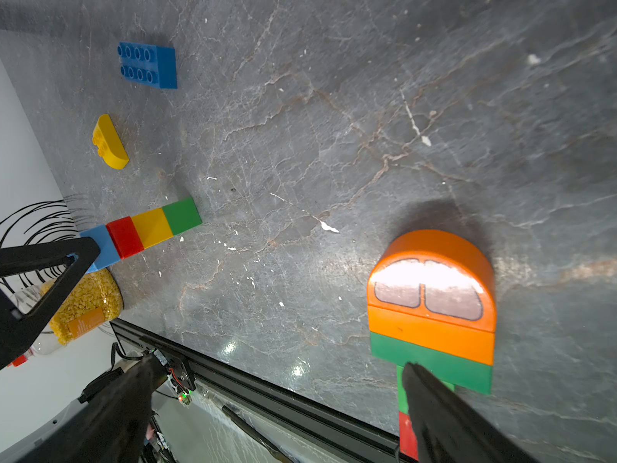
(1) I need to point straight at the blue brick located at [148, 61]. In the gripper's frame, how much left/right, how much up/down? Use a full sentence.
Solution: In the gripper's frame, pointing the fingers straight at the blue brick located at [148, 61] calls for a shift of 11.9 centimetres left and 11.1 centimetres up.
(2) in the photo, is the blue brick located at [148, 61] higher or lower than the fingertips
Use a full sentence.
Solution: The blue brick located at [148, 61] is higher in the photo.
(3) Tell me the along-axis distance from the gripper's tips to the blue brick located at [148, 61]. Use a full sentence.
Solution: Depth-wise, along the approach, the blue brick located at [148, 61] lies in front of the fingers by 20.8 centimetres.
